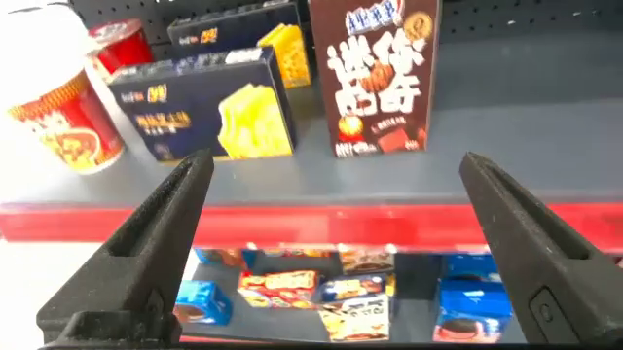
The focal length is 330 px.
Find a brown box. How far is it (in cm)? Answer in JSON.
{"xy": [375, 79], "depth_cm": 25.9}
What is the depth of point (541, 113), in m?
0.323
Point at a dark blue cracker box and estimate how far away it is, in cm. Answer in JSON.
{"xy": [210, 107], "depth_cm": 30.2}
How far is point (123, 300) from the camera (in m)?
0.067
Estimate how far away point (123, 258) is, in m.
0.077
